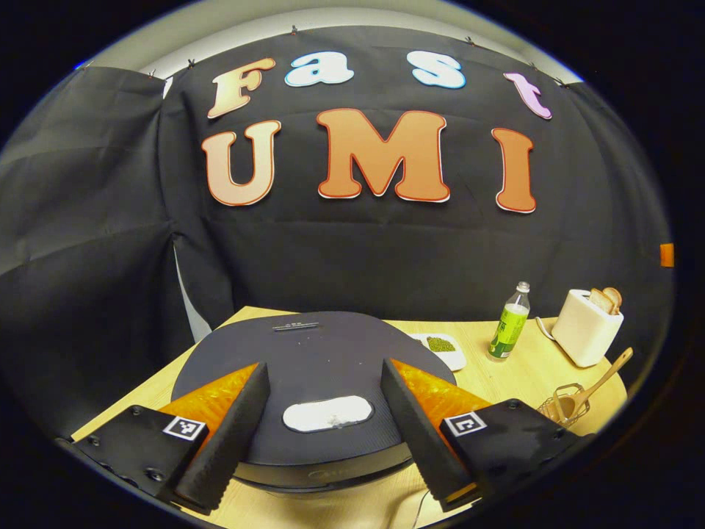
[request] quick check: the white button at (x=327, y=414) or the dark round rice cooker at (x=319, y=353) closer to cam?
[reply] the white button
[request] Give an estimate of the distance between the white button at (x=327, y=414) and the dark round rice cooker at (x=319, y=353).
[reply] approx. 78 mm
[request] Could you check if the spot at (x=414, y=237) is closer to the camera than 1000 mm? Write 1 for yes and 0 for no.
[reply] 1
[request] As seen in the photo, which lies farther from the camera: the spot at (x=391, y=163) or the spot at (x=295, y=433)?
[reply] the spot at (x=391, y=163)
[request] Given the spot at (x=294, y=206) and the spot at (x=236, y=250), return the one closer to the camera.
[reply] the spot at (x=294, y=206)
[request] Depth reading at the spot at (x=452, y=201)?
[reply] approx. 587 mm
